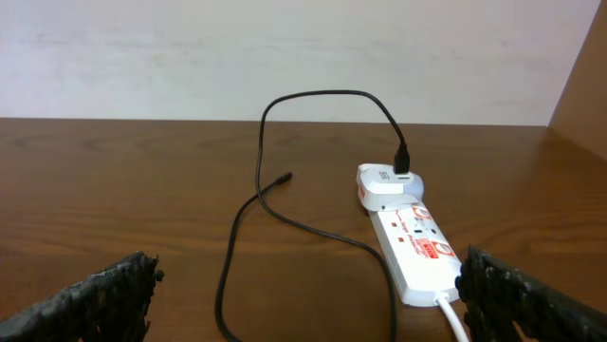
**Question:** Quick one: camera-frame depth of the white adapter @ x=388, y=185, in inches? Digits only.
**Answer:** 13.1

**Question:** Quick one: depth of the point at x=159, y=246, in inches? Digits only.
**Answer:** 12.9

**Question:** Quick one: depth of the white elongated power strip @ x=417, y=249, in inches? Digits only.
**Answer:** 11.6

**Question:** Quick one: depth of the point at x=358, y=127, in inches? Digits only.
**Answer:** 23.3

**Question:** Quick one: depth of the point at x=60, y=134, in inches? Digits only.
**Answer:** 21.5

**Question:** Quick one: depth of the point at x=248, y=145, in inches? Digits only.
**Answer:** 20.6

